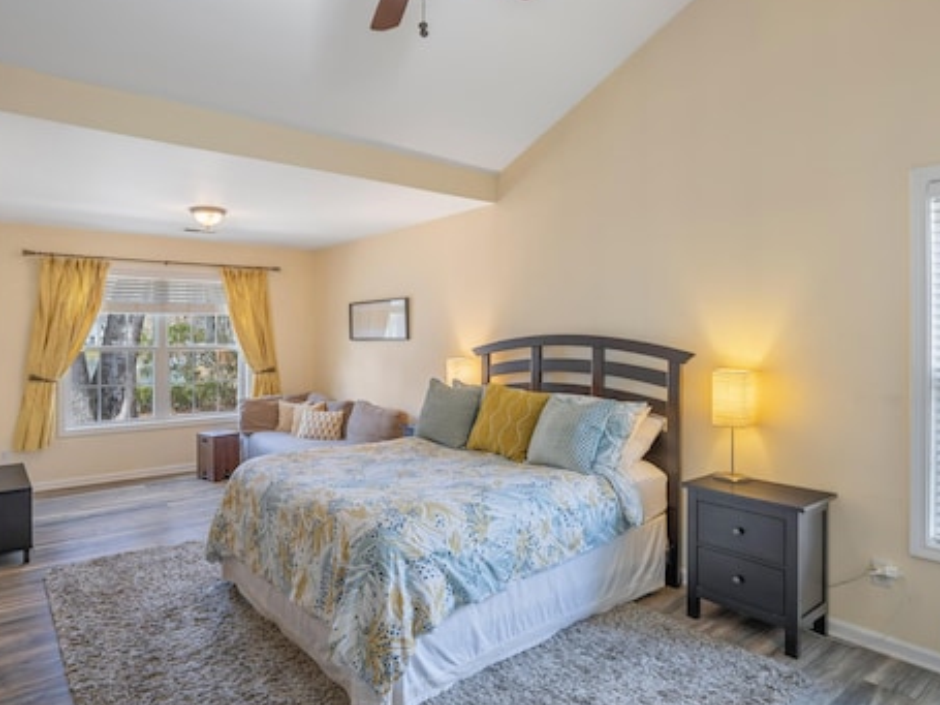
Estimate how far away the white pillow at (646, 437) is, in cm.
339.6
